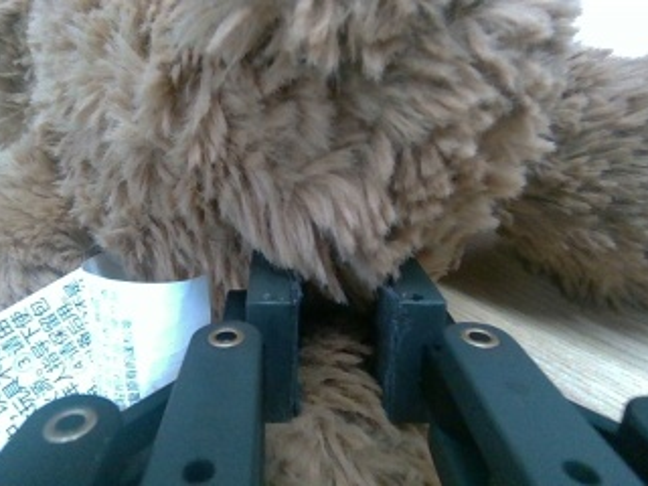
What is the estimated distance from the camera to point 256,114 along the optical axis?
3.04 inches

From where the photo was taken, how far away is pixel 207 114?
0.077m

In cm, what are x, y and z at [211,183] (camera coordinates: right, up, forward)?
(-2.1, 1.1, 8.2)

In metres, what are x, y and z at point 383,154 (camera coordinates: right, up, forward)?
(0.010, 0.016, 0.079)

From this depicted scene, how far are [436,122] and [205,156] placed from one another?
0.137ft

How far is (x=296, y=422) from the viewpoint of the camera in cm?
8.1

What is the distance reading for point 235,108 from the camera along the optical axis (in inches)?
3.03

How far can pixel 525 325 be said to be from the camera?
0.119 meters

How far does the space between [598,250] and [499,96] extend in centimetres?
5.0

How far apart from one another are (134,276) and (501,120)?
3.21 inches

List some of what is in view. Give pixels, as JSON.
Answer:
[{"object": "white care label", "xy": [53, 375]}]

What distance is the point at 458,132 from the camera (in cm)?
7.9

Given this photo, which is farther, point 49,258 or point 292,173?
point 49,258

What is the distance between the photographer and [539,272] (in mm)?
143

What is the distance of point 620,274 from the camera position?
0.354 ft

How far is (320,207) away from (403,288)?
0.021m

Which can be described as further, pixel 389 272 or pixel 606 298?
pixel 606 298

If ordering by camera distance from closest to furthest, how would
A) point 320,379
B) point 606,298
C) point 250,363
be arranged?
point 250,363
point 320,379
point 606,298
